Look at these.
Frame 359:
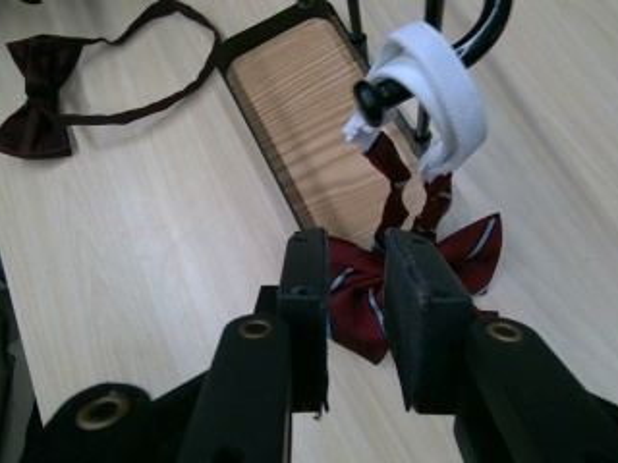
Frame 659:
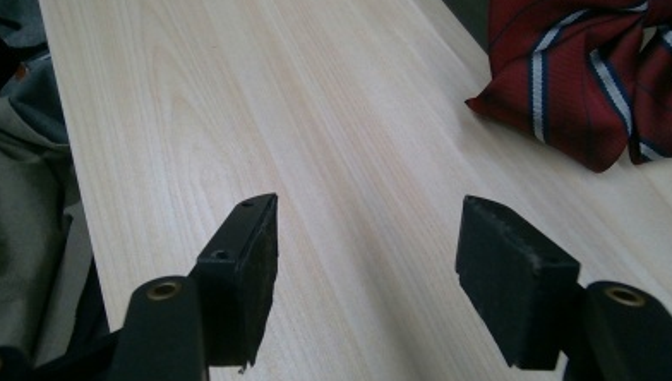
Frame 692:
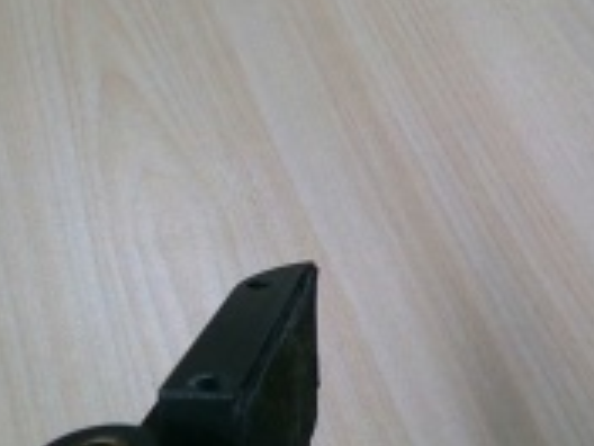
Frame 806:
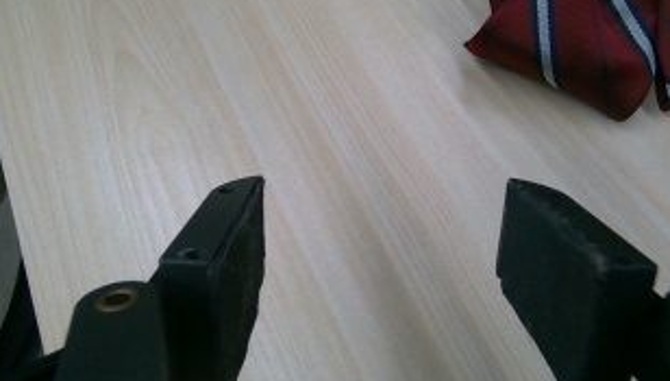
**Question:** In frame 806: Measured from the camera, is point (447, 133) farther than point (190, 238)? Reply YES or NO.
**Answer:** YES

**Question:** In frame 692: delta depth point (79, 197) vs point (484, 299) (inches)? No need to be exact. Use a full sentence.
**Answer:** The offset in depth of point (79, 197) relative to point (484, 299) is 2 in.

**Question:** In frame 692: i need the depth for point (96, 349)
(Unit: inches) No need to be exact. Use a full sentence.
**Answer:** The estimated depth of point (96, 349) from the camera is 8 in.

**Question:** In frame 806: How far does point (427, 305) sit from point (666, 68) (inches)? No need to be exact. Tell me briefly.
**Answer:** The distance separating point (666, 68) and point (427, 305) is roughly 5 in.

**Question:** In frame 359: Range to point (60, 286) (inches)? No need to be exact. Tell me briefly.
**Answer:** Point (60, 286) lies at roughly 13 in from the camera.

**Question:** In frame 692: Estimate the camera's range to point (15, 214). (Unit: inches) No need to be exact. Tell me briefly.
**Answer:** The depth at point (15, 214) is 9 in.

